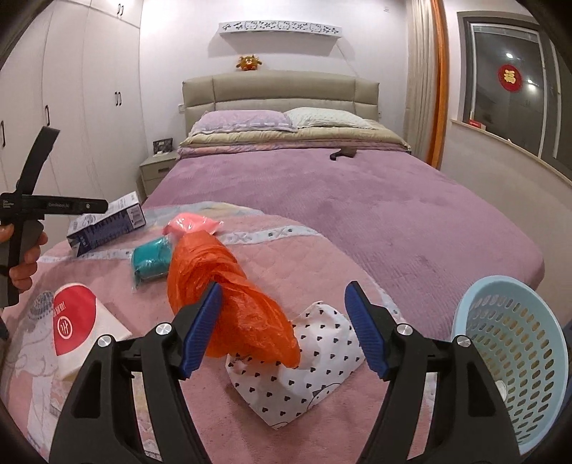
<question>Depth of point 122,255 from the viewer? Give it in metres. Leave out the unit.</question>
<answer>0.214</answer>
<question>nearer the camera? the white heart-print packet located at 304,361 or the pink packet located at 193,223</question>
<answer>white heart-print packet</answer>
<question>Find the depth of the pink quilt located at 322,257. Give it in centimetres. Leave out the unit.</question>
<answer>21.7</answer>
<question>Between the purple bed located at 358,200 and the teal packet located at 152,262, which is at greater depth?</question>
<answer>purple bed</answer>
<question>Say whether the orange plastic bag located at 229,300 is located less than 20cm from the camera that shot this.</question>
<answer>Yep</answer>
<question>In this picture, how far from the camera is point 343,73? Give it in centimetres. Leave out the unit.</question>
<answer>177.0</answer>
